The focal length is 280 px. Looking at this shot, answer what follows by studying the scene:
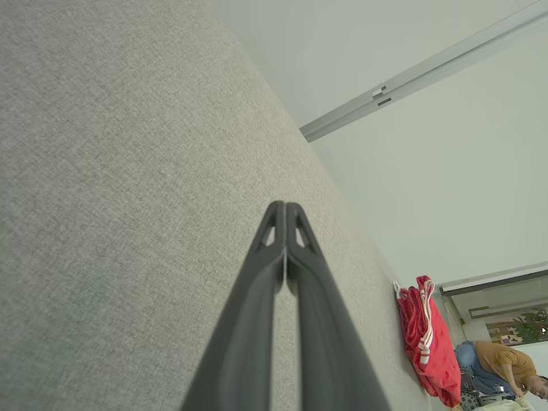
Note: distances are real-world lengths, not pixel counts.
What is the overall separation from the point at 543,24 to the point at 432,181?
0.45 meters

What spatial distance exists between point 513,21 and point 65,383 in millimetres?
867

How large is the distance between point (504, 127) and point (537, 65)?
16.4 cm

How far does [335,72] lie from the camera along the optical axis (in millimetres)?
658

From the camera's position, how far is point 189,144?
20.7 cm

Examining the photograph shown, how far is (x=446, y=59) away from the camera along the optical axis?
611 mm

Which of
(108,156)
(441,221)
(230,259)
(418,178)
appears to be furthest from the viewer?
(441,221)

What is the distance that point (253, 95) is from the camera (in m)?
0.33

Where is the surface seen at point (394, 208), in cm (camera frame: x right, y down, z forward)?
(41.9, 0.8, 95.3)

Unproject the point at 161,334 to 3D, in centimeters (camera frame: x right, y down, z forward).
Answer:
(-6.1, 7.0, 15.3)

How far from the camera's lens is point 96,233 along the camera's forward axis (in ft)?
0.46

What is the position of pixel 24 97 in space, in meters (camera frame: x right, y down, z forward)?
(-0.120, -0.052, 0.129)

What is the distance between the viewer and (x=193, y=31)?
0.864ft

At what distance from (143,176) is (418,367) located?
486 mm

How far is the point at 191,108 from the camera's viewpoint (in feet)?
0.72

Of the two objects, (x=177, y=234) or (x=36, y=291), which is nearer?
(x=36, y=291)

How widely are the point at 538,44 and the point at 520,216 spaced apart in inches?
23.28

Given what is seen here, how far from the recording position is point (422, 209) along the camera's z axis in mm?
941

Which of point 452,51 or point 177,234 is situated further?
point 452,51

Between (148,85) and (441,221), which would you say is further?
(441,221)

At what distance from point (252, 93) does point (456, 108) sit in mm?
632

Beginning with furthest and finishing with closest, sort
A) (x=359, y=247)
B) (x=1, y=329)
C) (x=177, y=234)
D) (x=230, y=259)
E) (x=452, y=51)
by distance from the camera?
(x=452, y=51), (x=359, y=247), (x=230, y=259), (x=177, y=234), (x=1, y=329)

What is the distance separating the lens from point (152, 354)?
14.7 cm
